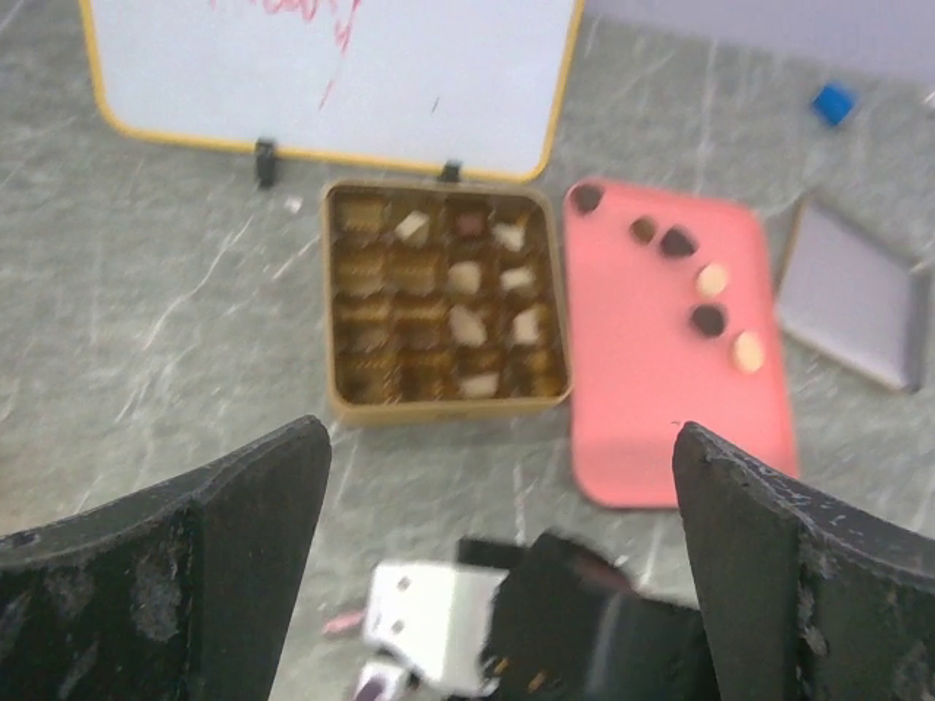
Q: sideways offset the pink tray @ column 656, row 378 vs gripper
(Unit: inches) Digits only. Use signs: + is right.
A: +4.9
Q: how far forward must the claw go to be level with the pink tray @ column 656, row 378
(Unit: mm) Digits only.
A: 267
